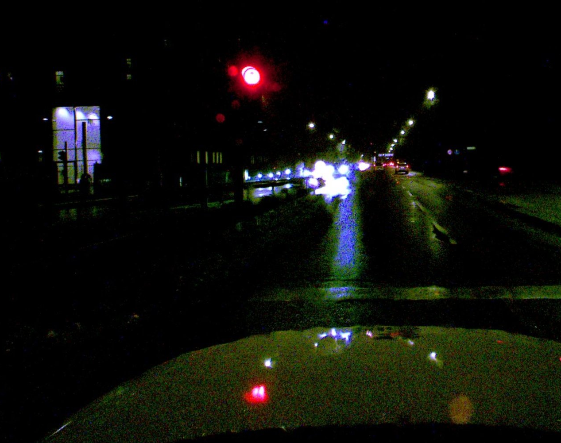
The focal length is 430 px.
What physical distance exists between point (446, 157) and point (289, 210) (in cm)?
4227

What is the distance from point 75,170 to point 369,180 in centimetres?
2480

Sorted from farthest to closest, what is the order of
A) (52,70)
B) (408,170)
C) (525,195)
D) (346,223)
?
(408,170), (52,70), (525,195), (346,223)

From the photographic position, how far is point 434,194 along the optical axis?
63.6ft

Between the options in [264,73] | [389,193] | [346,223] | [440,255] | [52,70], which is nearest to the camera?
[440,255]

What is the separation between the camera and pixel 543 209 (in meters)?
11.9

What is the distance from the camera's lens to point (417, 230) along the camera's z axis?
31.8 feet

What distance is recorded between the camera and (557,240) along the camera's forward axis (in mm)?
7573

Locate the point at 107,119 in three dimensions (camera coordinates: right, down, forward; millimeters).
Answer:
(-16688, -10169, 46654)

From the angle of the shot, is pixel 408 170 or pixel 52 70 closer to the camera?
pixel 52 70

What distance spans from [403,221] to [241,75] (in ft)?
18.0

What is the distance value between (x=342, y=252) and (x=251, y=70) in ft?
13.8

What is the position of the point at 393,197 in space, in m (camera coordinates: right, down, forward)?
(4.91, -0.98, 18.27)

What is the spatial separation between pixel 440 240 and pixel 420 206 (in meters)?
6.72

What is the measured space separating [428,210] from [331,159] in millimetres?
29374

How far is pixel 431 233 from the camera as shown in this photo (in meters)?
9.14

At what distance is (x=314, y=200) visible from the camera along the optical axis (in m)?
15.7

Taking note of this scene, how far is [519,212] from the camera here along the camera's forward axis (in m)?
11.9

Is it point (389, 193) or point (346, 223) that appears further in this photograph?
point (389, 193)

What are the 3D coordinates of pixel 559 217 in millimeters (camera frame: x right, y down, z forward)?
(7464, -10, 10386)

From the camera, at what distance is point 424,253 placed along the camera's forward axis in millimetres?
7084

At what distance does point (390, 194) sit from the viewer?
19.7 metres
